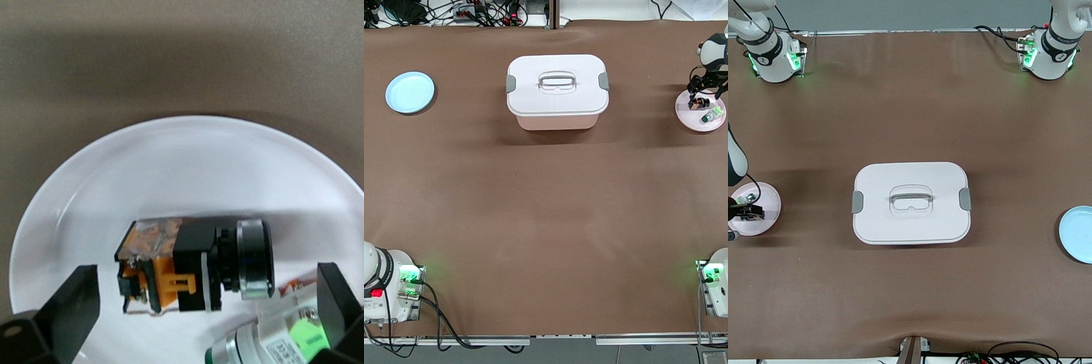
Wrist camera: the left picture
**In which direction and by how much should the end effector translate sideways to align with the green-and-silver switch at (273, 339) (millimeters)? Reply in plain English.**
The off-center distance of the green-and-silver switch at (273, 339) from the gripper centerline is 30 millimeters right.

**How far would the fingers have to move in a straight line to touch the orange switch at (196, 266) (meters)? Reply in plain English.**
Measured from the fingertips, the orange switch at (196, 266) is 0.011 meters away.

